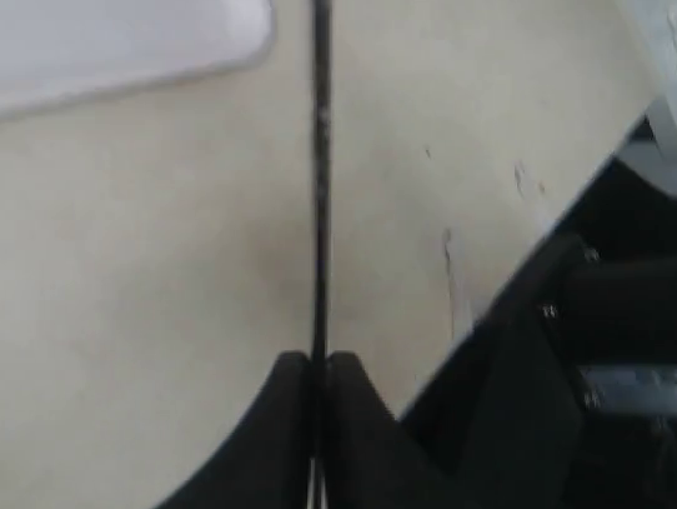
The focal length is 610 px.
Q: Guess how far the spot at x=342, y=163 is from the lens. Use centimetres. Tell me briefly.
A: Close to 32 cm.
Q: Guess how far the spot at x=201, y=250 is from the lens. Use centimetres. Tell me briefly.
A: Close to 25 cm.
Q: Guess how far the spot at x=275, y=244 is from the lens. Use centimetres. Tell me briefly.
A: Close to 28 cm.
